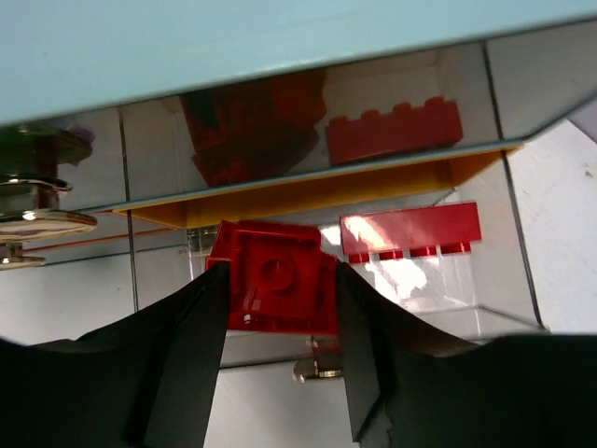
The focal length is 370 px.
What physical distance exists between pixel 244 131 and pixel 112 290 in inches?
10.65

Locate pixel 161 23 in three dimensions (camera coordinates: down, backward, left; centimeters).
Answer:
(-3.7, -6.5, 2.5)

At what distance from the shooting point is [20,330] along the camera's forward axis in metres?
0.309

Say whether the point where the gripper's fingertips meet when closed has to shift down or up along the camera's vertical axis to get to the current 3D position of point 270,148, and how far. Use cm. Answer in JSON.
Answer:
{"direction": "up", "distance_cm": 4.0}

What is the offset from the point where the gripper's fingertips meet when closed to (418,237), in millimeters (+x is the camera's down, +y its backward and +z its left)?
(-13, -18, -61)

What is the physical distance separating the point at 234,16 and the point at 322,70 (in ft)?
0.059

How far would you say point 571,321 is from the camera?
0.265 meters

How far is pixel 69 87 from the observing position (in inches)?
2.58

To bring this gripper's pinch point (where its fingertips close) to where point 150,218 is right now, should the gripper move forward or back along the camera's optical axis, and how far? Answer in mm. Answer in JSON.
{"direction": "forward", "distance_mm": 29}

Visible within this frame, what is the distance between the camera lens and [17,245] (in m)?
0.176

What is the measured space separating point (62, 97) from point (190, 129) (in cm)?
2.5

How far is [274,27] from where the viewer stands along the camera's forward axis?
6.3 centimetres

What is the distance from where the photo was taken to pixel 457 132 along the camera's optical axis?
0.112 metres

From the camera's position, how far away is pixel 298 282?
162mm

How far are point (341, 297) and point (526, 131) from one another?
0.082 meters

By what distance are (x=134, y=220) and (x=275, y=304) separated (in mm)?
79

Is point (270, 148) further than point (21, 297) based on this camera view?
No

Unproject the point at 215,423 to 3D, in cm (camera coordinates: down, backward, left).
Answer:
(15.1, -28.4, 6.5)

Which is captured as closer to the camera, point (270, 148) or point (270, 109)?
point (270, 109)

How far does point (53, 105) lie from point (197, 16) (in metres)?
0.031

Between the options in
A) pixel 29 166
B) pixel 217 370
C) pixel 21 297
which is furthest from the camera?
pixel 21 297

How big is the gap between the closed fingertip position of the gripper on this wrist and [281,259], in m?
0.014

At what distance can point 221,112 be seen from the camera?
7.6cm

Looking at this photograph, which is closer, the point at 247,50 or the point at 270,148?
the point at 247,50

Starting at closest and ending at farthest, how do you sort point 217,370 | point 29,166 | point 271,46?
point 271,46
point 29,166
point 217,370

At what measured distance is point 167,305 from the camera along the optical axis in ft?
0.317

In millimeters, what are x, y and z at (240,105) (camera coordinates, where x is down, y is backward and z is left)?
(-25, -74, 12)
